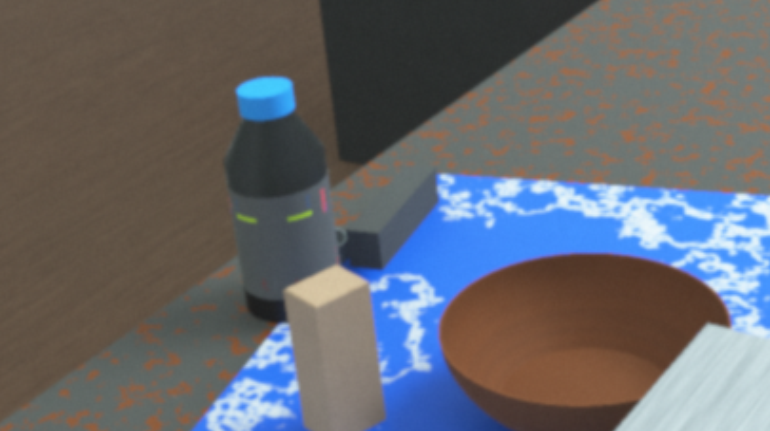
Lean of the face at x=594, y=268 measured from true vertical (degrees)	15°
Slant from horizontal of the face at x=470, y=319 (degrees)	65°
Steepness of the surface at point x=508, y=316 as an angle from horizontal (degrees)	56°
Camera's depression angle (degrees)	26°
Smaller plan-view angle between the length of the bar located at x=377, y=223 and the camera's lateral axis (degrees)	67°
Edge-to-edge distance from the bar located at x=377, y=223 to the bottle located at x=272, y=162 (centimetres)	1.6 centimetres
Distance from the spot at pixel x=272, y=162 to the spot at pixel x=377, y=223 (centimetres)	10.6 centimetres
